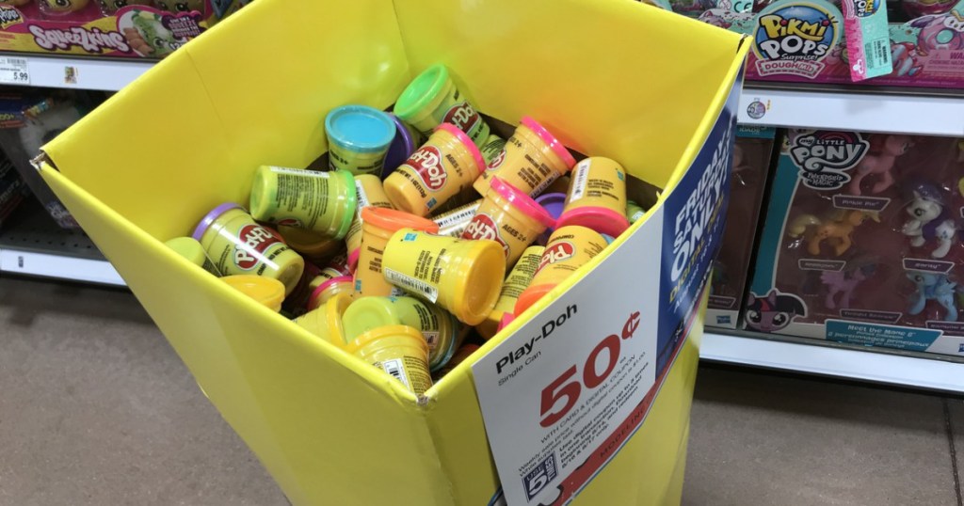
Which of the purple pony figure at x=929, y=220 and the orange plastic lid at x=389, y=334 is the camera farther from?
purple pony figure
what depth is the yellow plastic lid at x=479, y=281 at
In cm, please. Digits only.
87.9
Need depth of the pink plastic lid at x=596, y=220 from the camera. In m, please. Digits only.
0.916
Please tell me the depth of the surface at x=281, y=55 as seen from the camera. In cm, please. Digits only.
96.6
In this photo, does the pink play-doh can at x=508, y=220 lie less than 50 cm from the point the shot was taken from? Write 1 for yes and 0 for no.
0
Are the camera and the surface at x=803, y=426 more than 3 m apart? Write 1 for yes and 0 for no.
0
